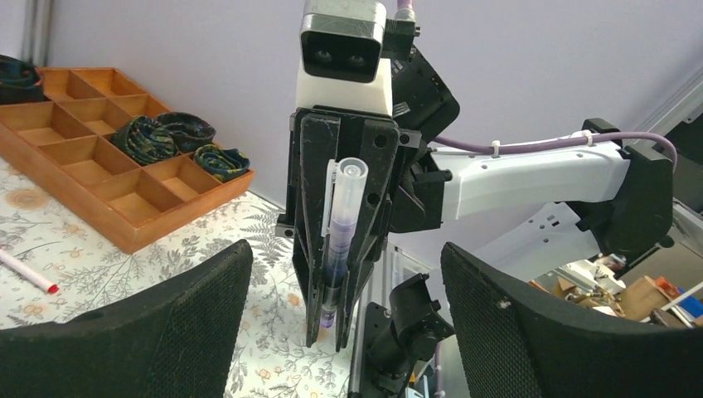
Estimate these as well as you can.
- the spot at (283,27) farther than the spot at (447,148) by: 25.2 centimetres
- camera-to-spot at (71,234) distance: 43.1 centimetres
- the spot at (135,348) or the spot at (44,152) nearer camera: the spot at (135,348)
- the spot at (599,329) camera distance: 6.1 centimetres
